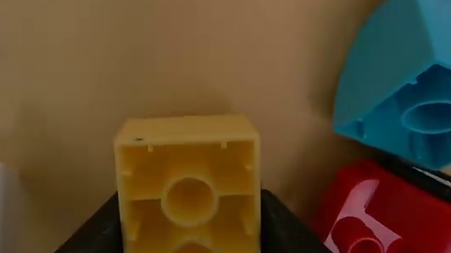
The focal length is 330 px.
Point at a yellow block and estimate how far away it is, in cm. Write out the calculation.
Position in the image: (190, 129)
Edges: (119, 204), (260, 201)
Size in the image = √((260 - 119)² + (204 - 201)²) = 141 px
Real size ≈ 3.2 cm
Distance = focal length · real size / size in the image = 330 · 3.2 / 141 = 7.5 cm
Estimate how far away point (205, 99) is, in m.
0.10
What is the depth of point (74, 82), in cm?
9.4
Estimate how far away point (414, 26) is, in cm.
7.4
